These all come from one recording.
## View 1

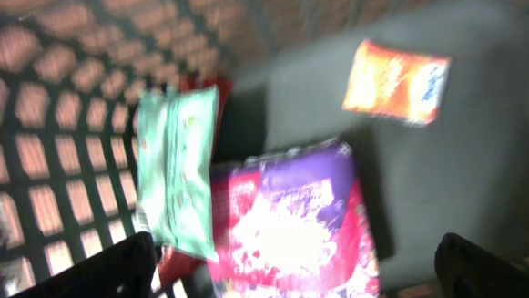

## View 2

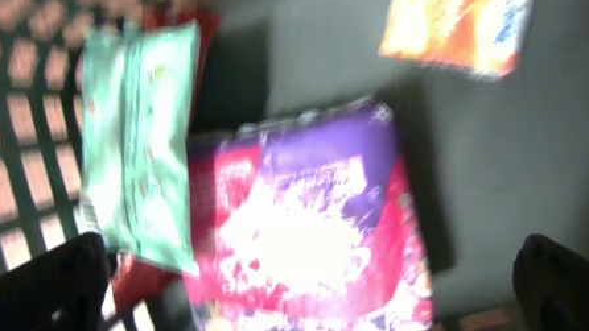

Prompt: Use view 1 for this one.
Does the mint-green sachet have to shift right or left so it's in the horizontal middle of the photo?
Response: right

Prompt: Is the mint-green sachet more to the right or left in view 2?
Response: left

